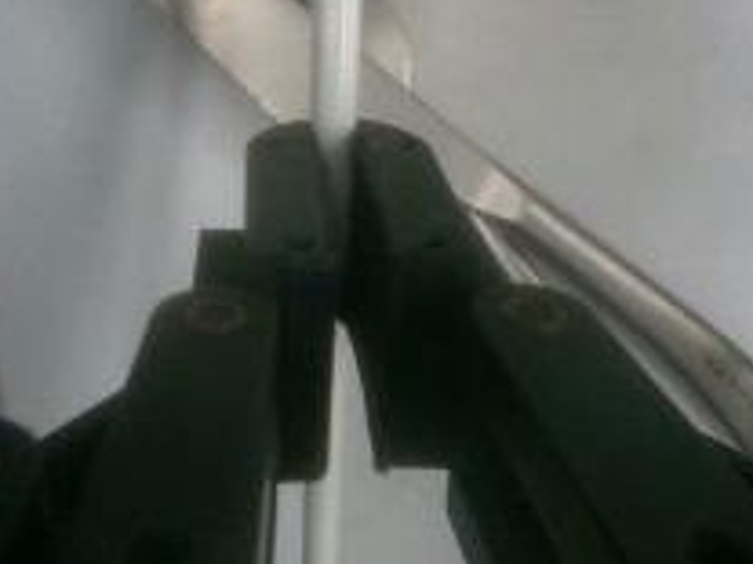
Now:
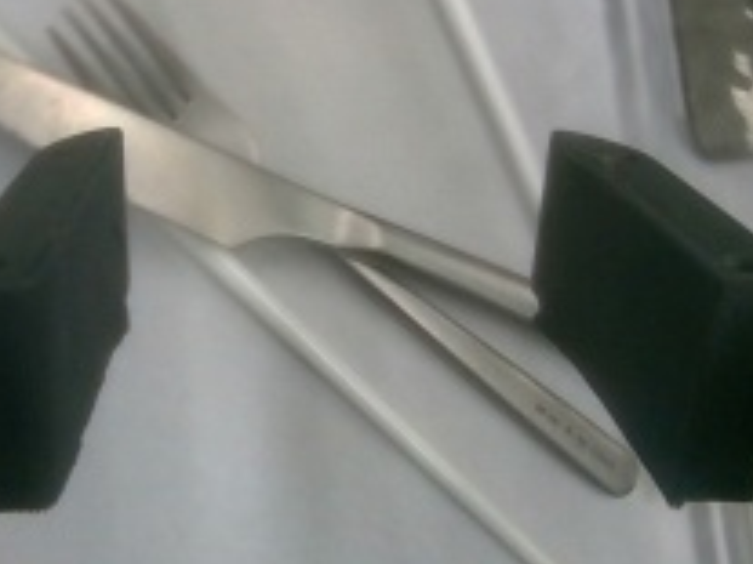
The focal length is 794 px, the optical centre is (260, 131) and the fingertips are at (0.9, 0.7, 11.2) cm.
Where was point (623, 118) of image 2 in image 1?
out of view
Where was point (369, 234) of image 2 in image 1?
[512, 203]
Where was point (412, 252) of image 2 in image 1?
[551, 232]
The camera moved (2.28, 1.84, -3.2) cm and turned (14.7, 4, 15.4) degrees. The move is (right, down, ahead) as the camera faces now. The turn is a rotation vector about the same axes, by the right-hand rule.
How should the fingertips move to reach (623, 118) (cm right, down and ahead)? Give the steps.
In image 1: out of view, so can't triangulate
Estimated depth ~ 23.3 cm
Right of the camera = (x - centre x) * depth / focal length = (623 - 260) * 23.3 / 794 = 10.7 cm
Down from the camera = (y - centre y) * depth / focal length = (118 - 131) * 23.3 / 794 = -0.4 cm
Offset = (right, down, depth) - fingertips = (10.7, -0.4, 23.3) - (0.9, 0.7, 11.2) = (9.8, -1.1, 12.1) cm
Is that point where the fingertips would close? no
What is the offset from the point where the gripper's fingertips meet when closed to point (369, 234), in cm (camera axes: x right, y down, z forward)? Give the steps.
In image 1: (512, 203)
Lens distortion: small
With the camera's turn undone = (512, 203) rotated by (-14.7, -4, -15.4) degrees = (501, 346)
Shift in x = 501 - 369 = 132 px
Pixels from centre = 501 - 260 = 241 px
Depth = (focal length * move right - pixels from centre * move ahead) / shift = (794 * 2.28 - 241 * (-3.2)) / 132 = (1810.32 - (-771.2)) / 132 = 2581.52 / 132 = 19.6 cm
Right of the camera = (x - centre x) * depth / focal length = (369 - 260) * 19.6 / 794 = 2.7 cm
Down from the camera = (y - centre y) * depth / focal length = (234 - 131) * 19.6 / 794 = 2.5 cm
Offset = (right, down, depth) - fingertips = (2.7, 2.5, 19.6) - (0.9, 0.7, 11.2) = (1.8, 1.8, 8.4) cm
Is that point where the fingertips would close? no
